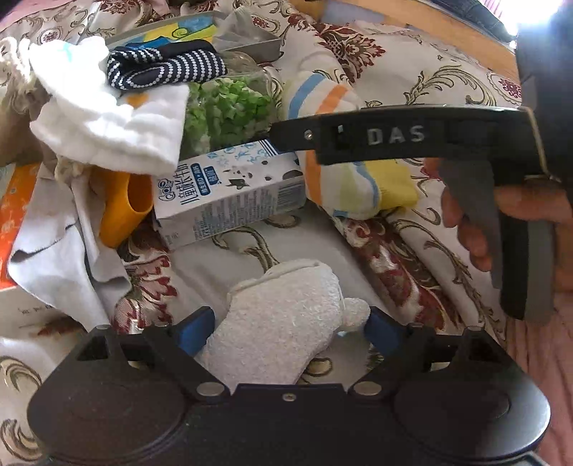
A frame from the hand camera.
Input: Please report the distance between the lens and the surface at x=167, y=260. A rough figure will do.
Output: roughly 6 inches
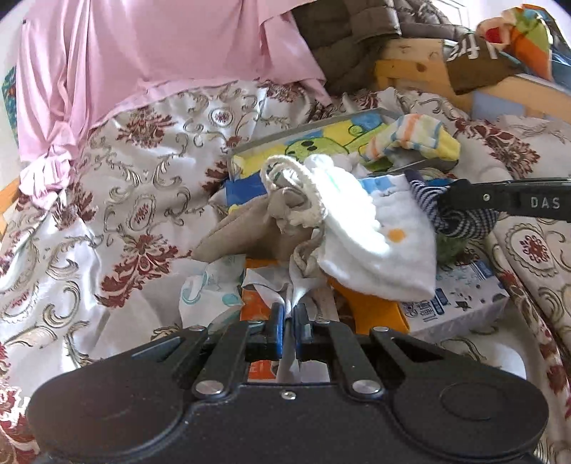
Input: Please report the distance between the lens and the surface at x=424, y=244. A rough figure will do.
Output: roughly 8 inches
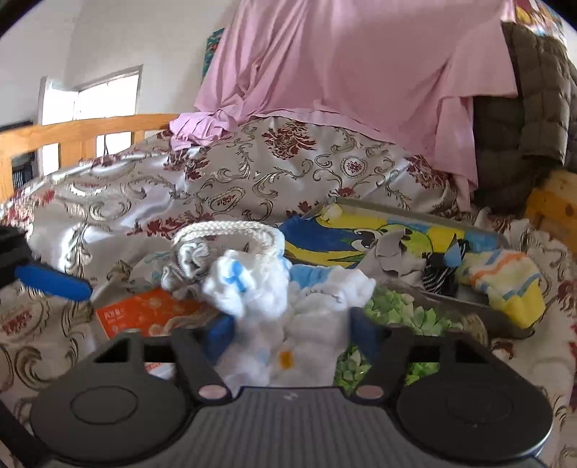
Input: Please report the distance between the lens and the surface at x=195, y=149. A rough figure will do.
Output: roughly 26 inches
